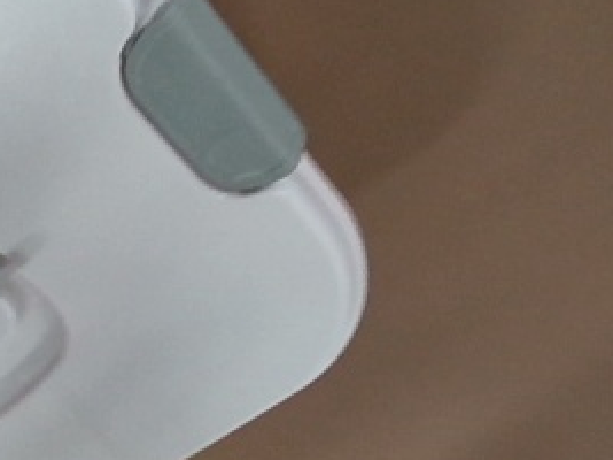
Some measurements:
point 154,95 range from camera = 28.1 centimetres.
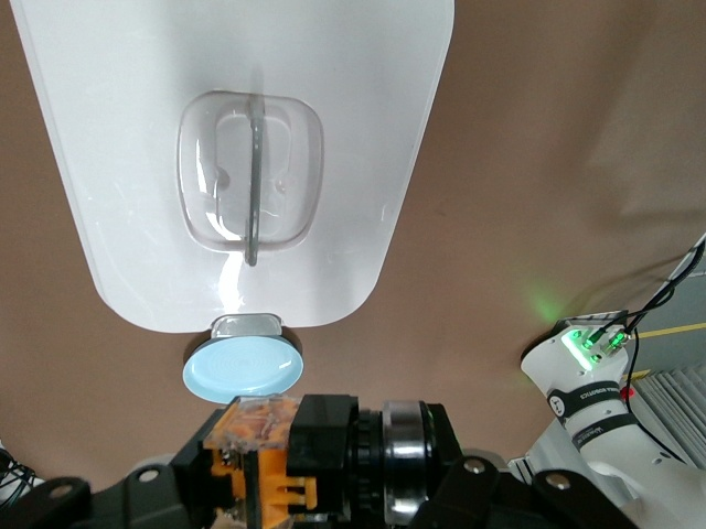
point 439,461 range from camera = 11.8 centimetres.
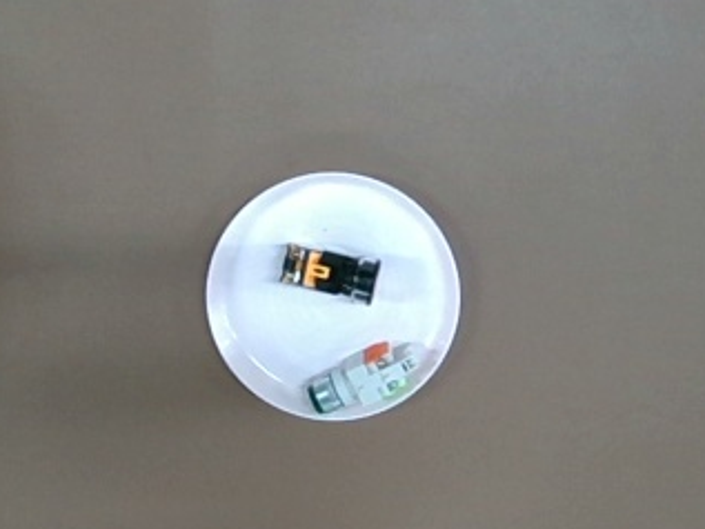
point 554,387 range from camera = 65.4 centimetres.
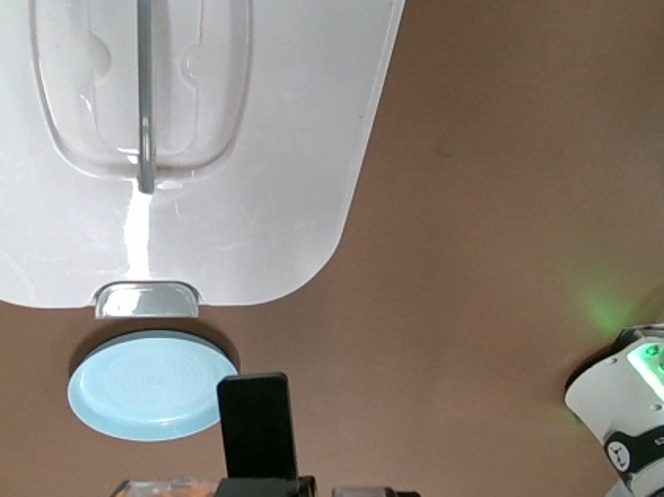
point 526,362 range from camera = 79.8 centimetres.
